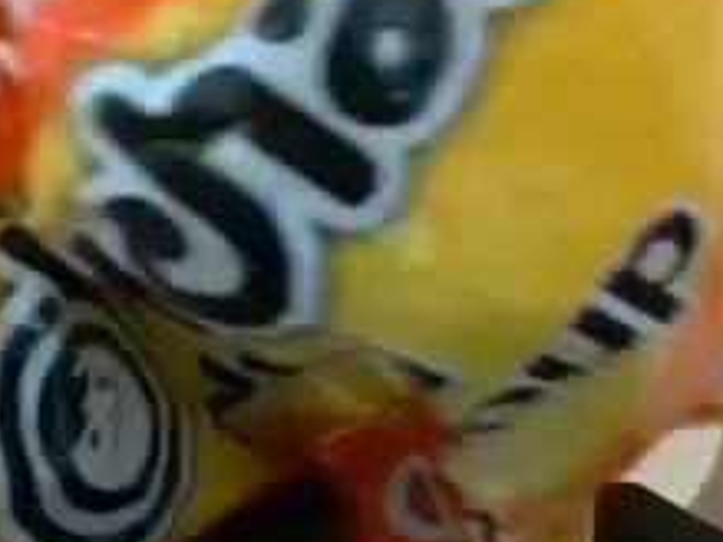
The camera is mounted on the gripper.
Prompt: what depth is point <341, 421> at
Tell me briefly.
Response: Roughly 3.3 in from the viewpoint.

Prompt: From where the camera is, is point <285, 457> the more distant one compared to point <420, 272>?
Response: Yes

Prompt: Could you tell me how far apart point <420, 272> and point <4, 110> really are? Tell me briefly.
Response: Somewhere around 1.1 in.

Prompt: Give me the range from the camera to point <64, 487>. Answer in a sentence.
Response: The camera is 2.9 in from point <64, 487>.

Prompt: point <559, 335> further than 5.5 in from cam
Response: No

